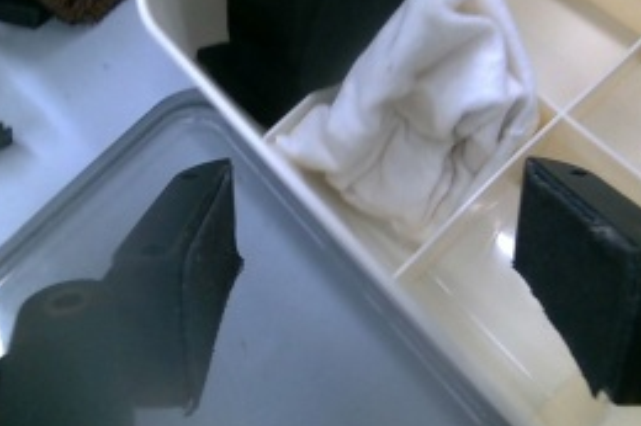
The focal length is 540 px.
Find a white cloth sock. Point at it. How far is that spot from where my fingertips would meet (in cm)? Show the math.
Where the fingertips would meet: at (371, 205), depth ~ 11.2 cm
White cloth sock: at (427, 121), depth ~ 15.3 cm
Ahead = object depth - fingertip depth = 15.3 - 11.2 = 4.1 cm
Right of the fingertips ~ 1.9 cm
Down from the fingertips ~ -2.1 cm
Straight-line distance = sqrt(ahead**2 + right**2 + down**2) = sqrt(4.1**2 + 1.9**2 + (-2.1)**2) = 5.0 cm
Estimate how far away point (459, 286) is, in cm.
18.6
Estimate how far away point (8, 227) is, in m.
0.231
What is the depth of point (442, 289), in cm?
18.7
